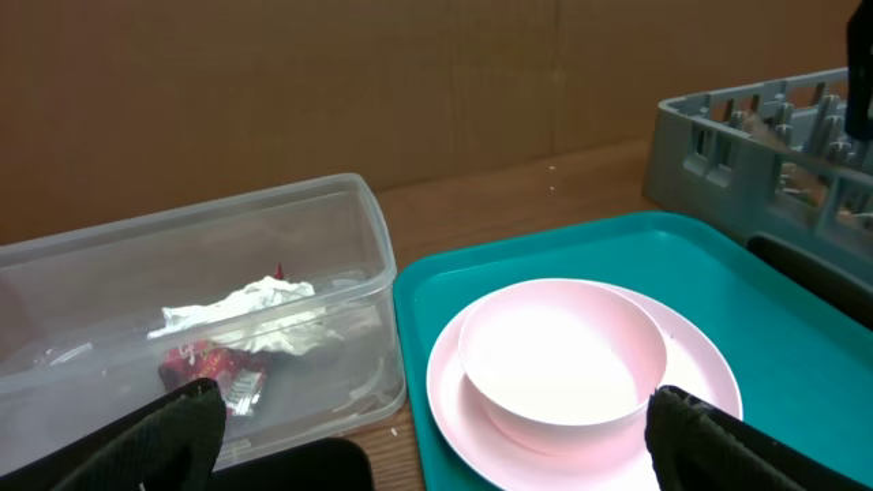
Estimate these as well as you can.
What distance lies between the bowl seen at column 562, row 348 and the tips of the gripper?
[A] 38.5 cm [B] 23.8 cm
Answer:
B
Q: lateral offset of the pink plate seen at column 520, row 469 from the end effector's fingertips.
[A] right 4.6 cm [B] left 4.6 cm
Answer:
A
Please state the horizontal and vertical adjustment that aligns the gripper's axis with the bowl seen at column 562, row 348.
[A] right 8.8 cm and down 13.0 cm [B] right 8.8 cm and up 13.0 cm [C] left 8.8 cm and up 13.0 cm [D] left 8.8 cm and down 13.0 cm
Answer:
A
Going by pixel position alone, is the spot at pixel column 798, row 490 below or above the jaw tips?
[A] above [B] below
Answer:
B
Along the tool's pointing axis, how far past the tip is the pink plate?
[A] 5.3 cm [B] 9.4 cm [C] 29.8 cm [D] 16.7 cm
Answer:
B
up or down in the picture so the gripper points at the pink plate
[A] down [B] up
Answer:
A
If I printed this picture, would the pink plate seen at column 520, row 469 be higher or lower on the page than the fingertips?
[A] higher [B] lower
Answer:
B
